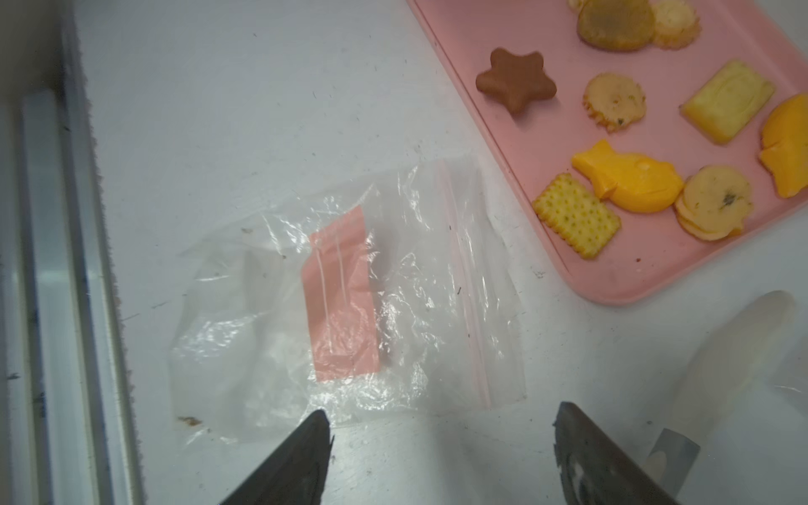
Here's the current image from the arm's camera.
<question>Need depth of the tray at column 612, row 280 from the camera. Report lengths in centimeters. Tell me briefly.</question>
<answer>Around 17.2 cm.</answer>
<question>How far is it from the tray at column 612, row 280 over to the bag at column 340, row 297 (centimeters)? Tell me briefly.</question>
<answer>Best guess: 16.5 cm.</answer>
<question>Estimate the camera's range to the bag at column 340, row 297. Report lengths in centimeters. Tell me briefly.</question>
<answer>Maybe 17.3 cm.</answer>
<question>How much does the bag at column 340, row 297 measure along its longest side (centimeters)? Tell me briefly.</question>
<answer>Estimated 20.2 cm.</answer>
